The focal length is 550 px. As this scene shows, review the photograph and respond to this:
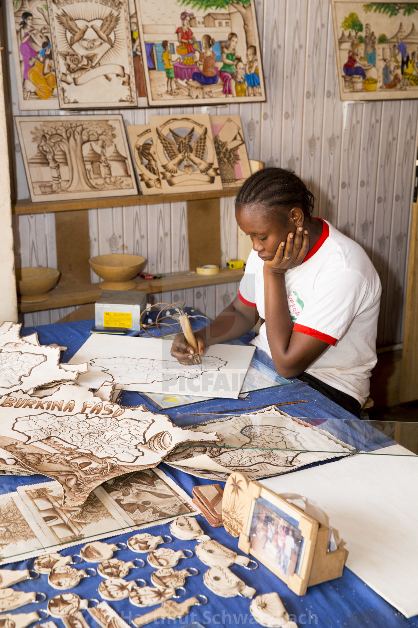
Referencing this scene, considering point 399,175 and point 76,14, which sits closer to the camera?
point 76,14

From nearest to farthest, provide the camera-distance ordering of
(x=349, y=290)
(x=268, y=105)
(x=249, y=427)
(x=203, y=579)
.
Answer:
1. (x=203, y=579)
2. (x=249, y=427)
3. (x=349, y=290)
4. (x=268, y=105)

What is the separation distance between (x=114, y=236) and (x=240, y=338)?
1219mm

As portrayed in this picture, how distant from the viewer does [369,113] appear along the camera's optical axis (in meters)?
3.61

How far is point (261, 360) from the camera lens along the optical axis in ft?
6.14

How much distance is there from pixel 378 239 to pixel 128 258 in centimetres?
190

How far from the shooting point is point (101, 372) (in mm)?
1701

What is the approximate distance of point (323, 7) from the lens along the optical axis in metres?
3.29

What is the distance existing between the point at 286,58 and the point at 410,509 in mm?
2881

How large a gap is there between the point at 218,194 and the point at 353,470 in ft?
6.93

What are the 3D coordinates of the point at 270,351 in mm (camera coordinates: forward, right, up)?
(1901, 210, -129)

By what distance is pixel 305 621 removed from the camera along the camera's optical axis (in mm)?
836

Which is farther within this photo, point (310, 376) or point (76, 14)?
point (76, 14)

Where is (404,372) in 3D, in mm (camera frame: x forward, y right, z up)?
(3697, 1311, -389)

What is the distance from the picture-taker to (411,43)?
3574 millimetres

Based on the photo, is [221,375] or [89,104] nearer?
[221,375]

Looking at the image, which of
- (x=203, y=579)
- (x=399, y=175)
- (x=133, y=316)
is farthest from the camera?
(x=399, y=175)

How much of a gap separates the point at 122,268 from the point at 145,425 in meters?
1.51

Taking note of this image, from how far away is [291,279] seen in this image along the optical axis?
184 cm

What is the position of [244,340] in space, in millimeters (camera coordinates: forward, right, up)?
(2156, 138, -104)

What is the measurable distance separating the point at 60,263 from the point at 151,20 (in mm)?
1341

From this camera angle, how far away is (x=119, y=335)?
80.5 inches

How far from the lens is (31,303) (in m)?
2.65
